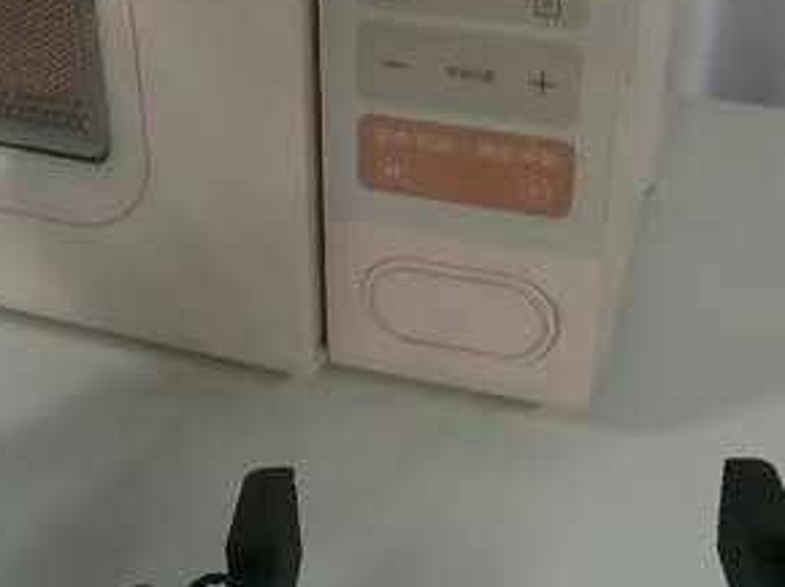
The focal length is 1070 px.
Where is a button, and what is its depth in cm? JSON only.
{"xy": [434, 304], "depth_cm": 30.6}
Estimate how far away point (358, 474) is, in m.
0.303
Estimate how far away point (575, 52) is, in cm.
26.2
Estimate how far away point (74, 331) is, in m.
0.355
